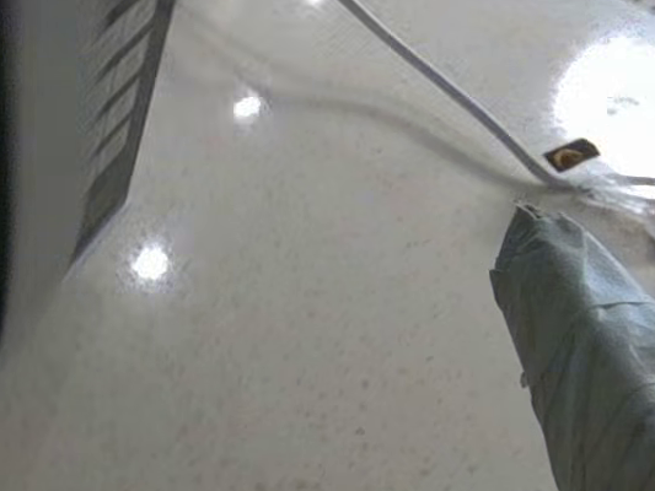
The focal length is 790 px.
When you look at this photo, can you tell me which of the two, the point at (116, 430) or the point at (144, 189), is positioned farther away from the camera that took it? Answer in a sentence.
The point at (144, 189) is further away.
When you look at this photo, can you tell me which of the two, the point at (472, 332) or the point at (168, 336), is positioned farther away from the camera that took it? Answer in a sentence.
The point at (472, 332) is further away.
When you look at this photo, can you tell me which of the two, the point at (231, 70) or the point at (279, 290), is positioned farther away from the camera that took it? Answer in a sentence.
The point at (231, 70) is further away.
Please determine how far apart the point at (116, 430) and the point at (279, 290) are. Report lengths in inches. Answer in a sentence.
It comes to 5.0 inches.
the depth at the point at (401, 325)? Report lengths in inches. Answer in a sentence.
That's 17.6 inches.
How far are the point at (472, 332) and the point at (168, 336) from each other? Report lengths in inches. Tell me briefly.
About 6.8 inches, straight-line.
